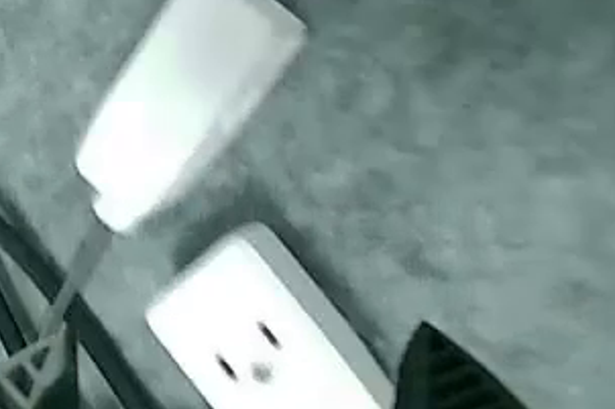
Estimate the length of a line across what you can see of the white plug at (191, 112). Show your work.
Physical span ≈ 2.9 cm
Edge pixels: (124, 64), (231, 142)
Apparent span = √((231 - 124)² + (142 - 64)²) = 132 px
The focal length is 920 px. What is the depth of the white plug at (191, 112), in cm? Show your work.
Distance from the camera = focal length × physical span / apparent span = 920 × 2.9 / 132 = 20.2 cm
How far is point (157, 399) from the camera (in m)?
0.22
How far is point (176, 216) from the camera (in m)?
0.21
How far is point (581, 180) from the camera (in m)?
0.18
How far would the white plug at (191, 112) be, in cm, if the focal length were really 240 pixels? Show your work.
Distance from the camera = focal length × physical span / apparent span = 240 × 2.9 / 132 = 5.3 cm
